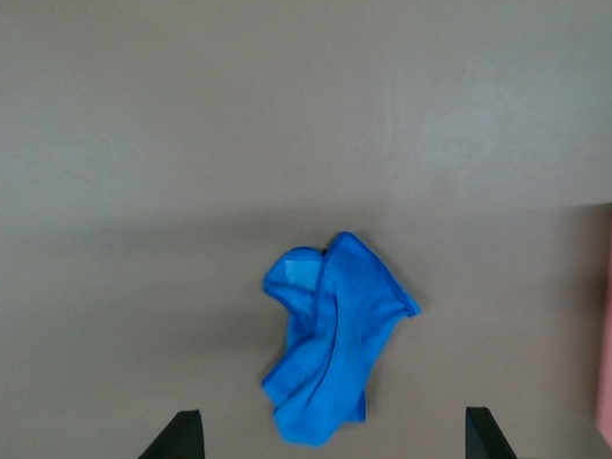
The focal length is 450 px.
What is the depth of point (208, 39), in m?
0.358
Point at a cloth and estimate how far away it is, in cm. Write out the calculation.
Position in the image: (342, 298)
Endpoints: (276, 425), (366, 246)
Span in the image = √((366 − 276)² + (425 − 246)²) = 200 px
Real span ≈ 17.3 cm
Distance from the camera = focal length × real span / span in the image = 450 × 17.3 / 200 = 38.9 cm
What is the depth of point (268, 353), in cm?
40.9
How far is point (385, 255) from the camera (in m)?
0.390
